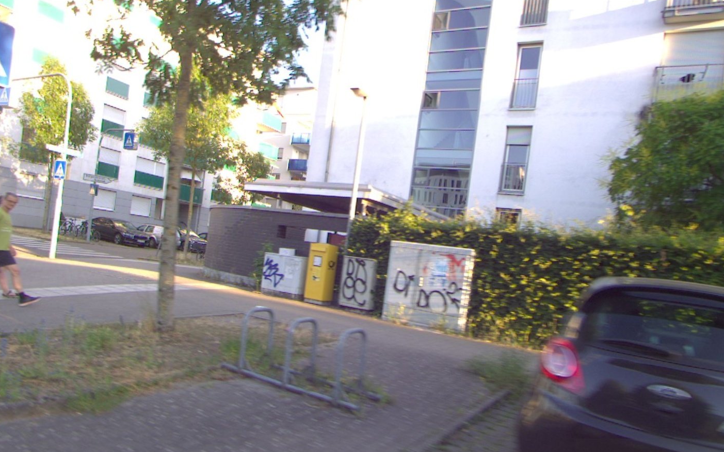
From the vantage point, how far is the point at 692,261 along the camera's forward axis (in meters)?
7.53

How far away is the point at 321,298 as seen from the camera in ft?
36.3

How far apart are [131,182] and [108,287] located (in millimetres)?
30476

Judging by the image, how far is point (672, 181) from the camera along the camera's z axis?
10728mm

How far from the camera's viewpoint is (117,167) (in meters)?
37.1

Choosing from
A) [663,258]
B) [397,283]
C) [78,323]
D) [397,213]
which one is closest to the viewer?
[78,323]

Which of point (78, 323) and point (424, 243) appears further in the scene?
point (424, 243)

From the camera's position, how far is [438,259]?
375 inches

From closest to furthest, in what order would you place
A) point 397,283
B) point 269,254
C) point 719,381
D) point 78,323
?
point 719,381 < point 78,323 < point 397,283 < point 269,254

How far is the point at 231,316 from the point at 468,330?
4.22 meters

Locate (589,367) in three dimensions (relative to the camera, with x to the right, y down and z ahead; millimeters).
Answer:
(1297, 776, 2830)

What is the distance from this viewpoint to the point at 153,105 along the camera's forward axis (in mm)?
7660

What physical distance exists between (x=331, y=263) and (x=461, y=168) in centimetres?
998

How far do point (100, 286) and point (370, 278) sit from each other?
549 cm

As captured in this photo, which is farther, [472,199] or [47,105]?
[47,105]

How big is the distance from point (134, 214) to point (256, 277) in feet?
98.0

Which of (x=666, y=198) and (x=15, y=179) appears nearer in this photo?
(x=666, y=198)

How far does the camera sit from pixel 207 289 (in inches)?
466

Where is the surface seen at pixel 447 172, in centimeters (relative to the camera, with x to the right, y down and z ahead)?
(378, -222, 2253)

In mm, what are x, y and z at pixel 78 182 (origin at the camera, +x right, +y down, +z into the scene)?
(-18953, -2729, 34738)

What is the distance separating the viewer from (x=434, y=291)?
31.1ft

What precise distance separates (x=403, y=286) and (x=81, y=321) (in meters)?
5.54

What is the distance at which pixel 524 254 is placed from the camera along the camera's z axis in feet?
29.1
